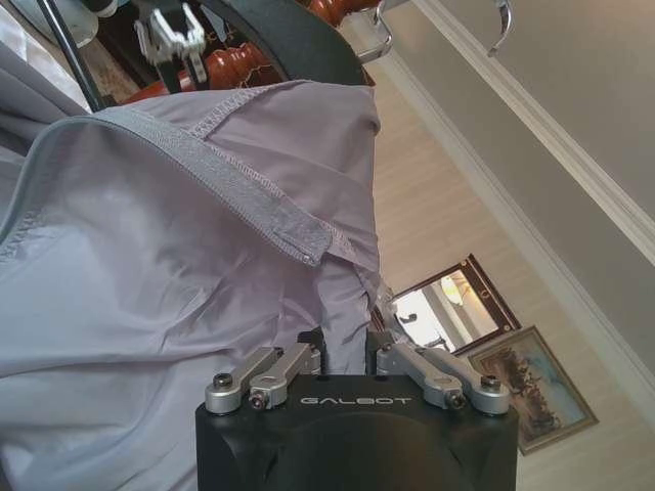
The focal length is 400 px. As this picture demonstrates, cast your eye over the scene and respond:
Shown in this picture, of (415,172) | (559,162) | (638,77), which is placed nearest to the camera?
(638,77)

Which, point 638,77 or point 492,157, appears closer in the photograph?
point 638,77

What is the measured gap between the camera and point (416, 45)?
4132mm

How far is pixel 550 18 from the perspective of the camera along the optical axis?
2.416m

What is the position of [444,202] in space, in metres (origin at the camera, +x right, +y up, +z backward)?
(1.212, 0.461, -3.982)

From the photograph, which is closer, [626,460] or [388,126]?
[626,460]

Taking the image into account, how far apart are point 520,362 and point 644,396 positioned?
876 mm

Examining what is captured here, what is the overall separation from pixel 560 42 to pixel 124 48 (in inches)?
118.62

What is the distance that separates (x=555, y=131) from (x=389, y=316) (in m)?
1.851

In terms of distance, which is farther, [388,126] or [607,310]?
[388,126]

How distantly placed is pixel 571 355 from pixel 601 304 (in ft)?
1.566

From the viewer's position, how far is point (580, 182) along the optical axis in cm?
271.7

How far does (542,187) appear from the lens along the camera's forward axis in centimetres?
318.3

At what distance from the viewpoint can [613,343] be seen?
3187 mm

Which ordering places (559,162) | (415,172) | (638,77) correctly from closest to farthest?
(638,77) → (559,162) → (415,172)

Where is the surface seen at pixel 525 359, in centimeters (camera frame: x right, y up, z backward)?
(166.9, -91.9, -327.0)

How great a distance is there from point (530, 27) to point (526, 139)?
80.8 centimetres

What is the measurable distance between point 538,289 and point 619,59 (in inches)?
77.02

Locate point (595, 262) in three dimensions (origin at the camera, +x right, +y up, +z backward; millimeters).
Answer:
(2073, -108, -3016)

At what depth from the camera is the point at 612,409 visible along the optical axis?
3.024 meters

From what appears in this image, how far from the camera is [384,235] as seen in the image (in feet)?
12.637

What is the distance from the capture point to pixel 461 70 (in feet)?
11.487

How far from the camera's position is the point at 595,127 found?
2.493 metres
